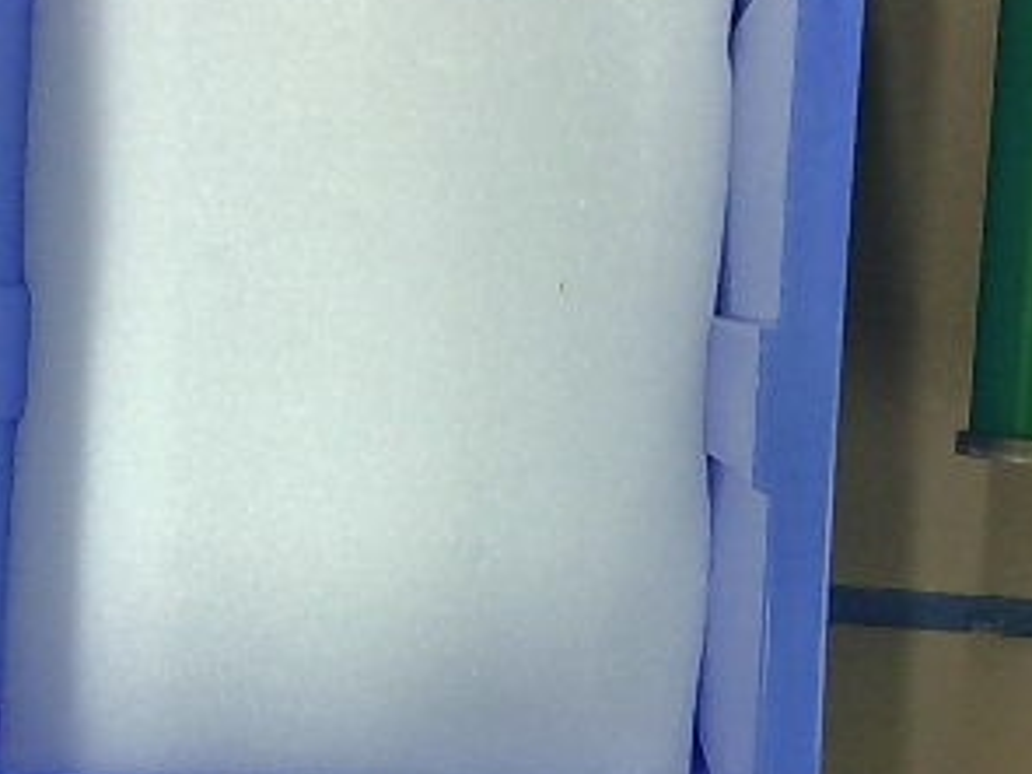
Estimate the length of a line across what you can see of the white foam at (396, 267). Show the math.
Physical size ≈ 16.4 cm
Edges: (28, 251), (713, 281)
Apparent size = √((713 − 28)² + (281 − 251)²) = 686 px
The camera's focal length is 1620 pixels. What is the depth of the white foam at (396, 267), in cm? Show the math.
Depth = focal length × physical size / apparent size = 1620 × 16.4 / 686 = 38.7 cm
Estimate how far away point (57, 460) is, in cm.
38.8
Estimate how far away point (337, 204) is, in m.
0.39
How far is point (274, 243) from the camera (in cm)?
38.6
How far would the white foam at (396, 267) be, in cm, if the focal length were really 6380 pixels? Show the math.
Depth = focal length × physical size / apparent size = 6380 × 16.4 / 686 = 152.5 cm
